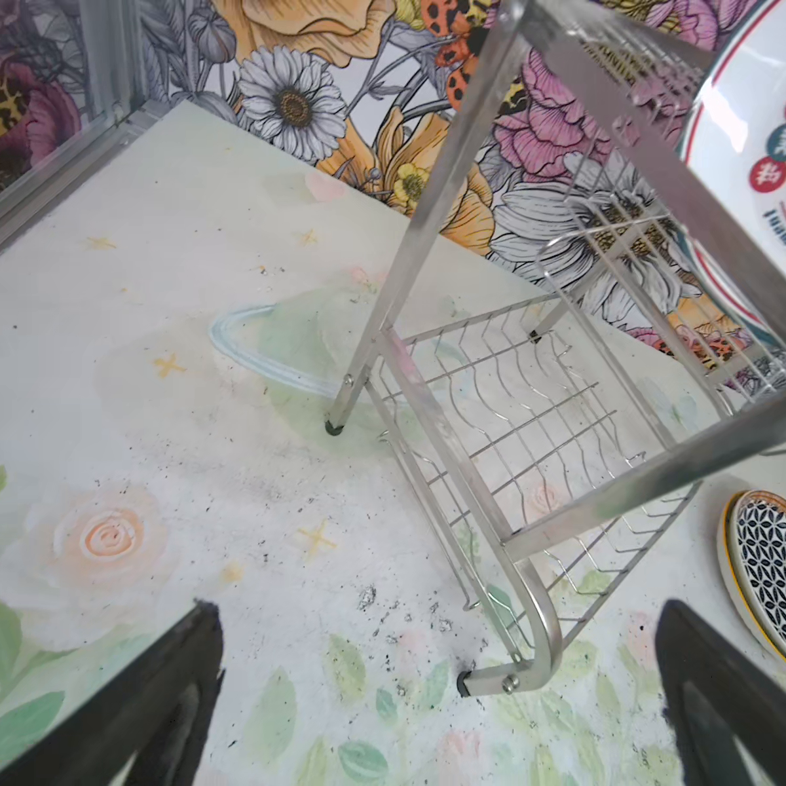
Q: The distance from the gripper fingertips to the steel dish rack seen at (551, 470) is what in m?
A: 0.428
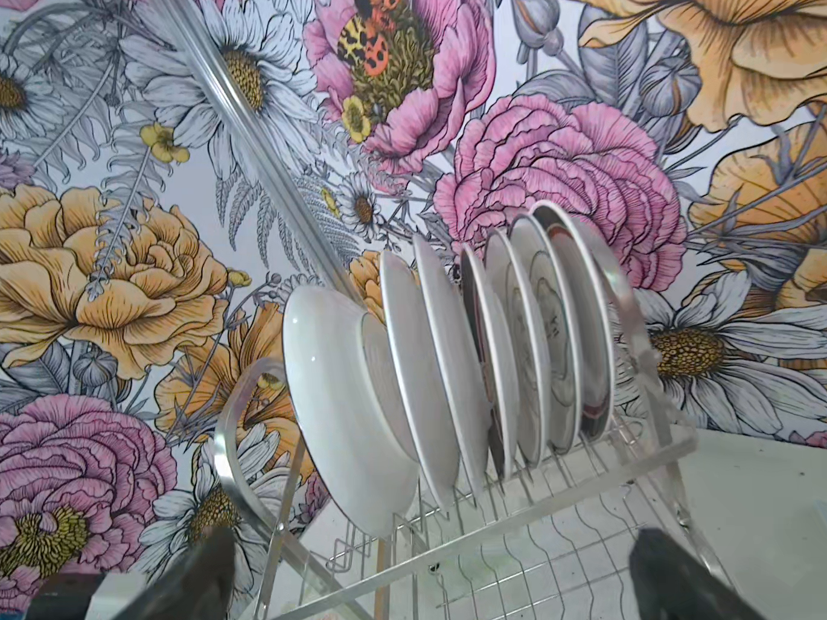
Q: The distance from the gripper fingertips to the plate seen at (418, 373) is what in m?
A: 0.154
